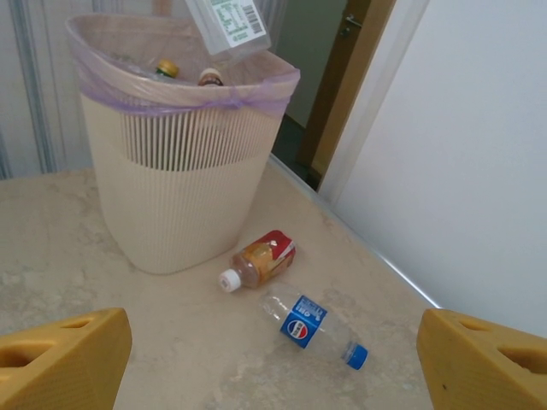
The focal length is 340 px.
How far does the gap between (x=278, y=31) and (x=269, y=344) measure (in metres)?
0.667

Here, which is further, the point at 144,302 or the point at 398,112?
the point at 398,112

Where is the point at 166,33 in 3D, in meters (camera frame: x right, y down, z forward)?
(-0.158, -0.254, 0.502)

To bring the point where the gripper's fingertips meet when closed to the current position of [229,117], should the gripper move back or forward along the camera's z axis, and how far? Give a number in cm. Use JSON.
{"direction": "forward", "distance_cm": 27.1}

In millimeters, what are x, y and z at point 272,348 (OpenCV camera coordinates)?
(1, 198, 458)

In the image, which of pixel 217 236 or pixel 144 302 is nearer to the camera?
pixel 144 302

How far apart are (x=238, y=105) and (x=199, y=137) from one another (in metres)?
0.055

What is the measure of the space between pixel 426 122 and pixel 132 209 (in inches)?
20.77

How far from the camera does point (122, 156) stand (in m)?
0.389

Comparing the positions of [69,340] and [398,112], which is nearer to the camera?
[69,340]

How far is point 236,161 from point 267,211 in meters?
0.273

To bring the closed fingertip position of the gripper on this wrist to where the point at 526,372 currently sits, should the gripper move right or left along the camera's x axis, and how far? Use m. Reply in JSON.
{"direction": "right", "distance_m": 0.045}

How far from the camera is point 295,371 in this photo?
43.9cm

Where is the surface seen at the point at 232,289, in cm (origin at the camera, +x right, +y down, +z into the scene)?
(-5.7, 12.4, 48.6)

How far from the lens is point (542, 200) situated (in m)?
0.505

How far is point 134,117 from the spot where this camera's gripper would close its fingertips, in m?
0.309

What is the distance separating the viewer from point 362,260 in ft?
2.115

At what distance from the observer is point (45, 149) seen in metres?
0.658

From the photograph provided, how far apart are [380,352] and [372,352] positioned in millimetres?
14

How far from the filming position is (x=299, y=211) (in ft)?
2.356

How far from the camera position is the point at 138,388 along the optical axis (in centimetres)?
38.0

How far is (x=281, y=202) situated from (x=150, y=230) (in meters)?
0.340

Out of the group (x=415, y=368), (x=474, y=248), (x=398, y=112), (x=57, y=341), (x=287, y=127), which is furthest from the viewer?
(x=287, y=127)

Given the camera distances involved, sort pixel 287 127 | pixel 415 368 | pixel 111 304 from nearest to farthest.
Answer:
1. pixel 111 304
2. pixel 415 368
3. pixel 287 127

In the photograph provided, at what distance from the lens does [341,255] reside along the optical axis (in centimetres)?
63.9

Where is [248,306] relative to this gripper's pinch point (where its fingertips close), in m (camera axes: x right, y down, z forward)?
(-0.035, 0.120, 0.407)

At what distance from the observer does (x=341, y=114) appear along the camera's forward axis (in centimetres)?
77.3
